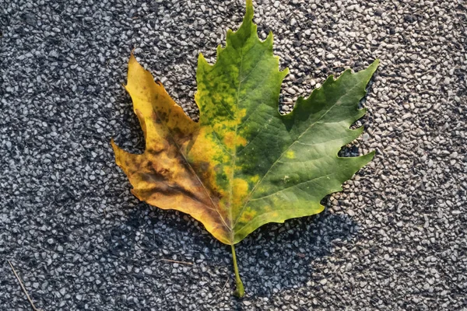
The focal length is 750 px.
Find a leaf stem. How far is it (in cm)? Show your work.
Pixel: (237, 278)
Edges: (232, 244), (240, 297)
Size in pixels = √((240 − 232)² + (297 − 244)²) = 54 px
True size ≈ 3.3 cm
Distance = focal length × true size / size in pixels = 750 × 3.3 / 54 = 45.8 cm
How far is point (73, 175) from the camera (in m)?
0.470
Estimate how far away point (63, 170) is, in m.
0.470
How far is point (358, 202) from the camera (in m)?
0.474
